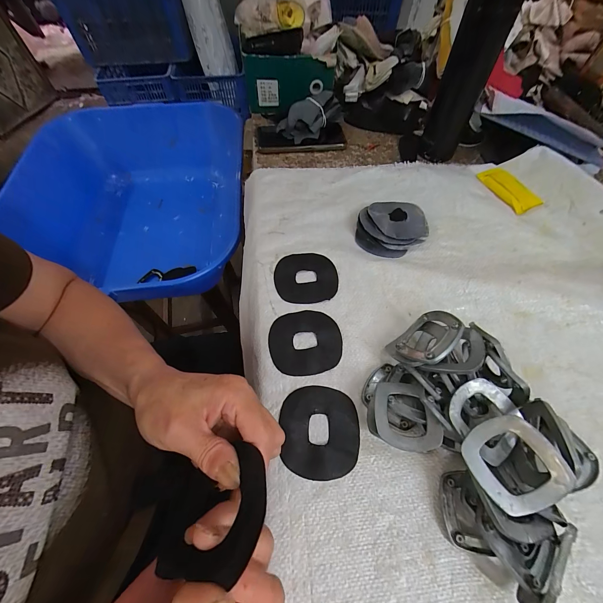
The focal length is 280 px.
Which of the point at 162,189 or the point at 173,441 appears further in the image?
the point at 162,189

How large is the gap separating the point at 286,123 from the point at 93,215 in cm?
61.6

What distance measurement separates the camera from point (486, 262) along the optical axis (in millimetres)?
382

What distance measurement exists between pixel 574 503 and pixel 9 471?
0.431 metres

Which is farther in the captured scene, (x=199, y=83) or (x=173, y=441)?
(x=199, y=83)

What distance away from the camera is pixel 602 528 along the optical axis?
238 millimetres

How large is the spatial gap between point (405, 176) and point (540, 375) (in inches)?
13.98

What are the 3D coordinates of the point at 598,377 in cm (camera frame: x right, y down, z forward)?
(32.5, 8.4, 30.6)

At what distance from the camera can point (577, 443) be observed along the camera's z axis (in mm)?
268

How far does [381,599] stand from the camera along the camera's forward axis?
0.213 m

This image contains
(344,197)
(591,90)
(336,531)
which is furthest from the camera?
(591,90)

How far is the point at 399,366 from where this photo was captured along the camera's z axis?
29.7cm

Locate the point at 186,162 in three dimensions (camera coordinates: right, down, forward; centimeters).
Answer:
(-34.5, -41.9, 84.1)

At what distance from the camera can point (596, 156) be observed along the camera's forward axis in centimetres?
50.1

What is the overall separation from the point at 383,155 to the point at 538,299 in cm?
35.5

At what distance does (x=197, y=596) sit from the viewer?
13.0 centimetres

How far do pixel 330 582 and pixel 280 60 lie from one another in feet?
2.336

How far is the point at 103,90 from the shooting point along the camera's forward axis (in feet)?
4.884

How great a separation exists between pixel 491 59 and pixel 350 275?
0.391 metres

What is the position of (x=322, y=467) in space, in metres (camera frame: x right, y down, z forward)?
(0.019, 0.152, 0.256)

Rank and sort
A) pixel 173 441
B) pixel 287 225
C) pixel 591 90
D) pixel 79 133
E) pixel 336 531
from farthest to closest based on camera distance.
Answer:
pixel 79 133 → pixel 591 90 → pixel 287 225 → pixel 336 531 → pixel 173 441

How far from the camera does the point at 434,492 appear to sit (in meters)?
0.249
